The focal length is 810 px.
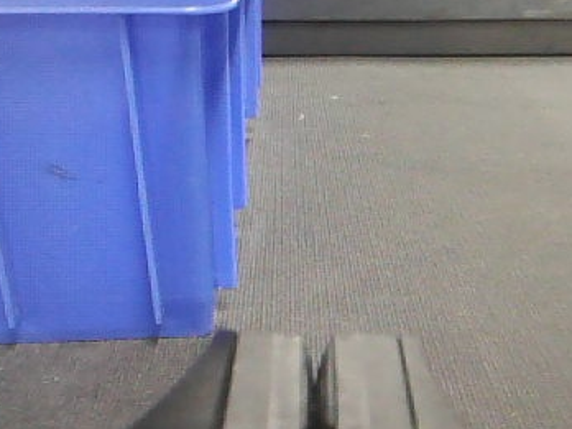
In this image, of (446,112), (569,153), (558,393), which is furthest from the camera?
(446,112)

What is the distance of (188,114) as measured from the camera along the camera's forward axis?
1.087 feet

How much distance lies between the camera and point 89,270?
0.36 metres

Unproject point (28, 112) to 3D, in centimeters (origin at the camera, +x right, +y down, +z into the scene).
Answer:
(-10.2, -4.1, 32.7)

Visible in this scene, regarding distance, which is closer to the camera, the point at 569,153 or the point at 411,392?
the point at 411,392

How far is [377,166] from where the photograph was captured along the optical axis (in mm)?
607

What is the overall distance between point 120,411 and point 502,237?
0.864 feet

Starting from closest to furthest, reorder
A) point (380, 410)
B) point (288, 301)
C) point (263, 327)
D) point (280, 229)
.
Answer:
point (380, 410)
point (263, 327)
point (288, 301)
point (280, 229)

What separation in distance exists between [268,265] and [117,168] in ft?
0.45

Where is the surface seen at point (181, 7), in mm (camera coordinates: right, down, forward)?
(-39, -77, 304)

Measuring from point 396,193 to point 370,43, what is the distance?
0.40m

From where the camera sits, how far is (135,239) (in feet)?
1.17

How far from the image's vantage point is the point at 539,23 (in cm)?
91.8

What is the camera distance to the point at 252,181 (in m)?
0.58

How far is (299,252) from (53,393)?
17.4 centimetres

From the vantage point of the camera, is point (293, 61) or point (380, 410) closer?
point (380, 410)

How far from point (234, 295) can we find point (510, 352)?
0.463ft

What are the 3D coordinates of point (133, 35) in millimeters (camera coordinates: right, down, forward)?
(-58, -69, 313)

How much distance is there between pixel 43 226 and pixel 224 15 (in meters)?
0.12

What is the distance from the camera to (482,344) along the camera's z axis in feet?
1.26

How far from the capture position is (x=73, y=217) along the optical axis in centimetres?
35.1

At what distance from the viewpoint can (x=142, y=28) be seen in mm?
312

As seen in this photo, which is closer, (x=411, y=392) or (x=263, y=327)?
(x=411, y=392)
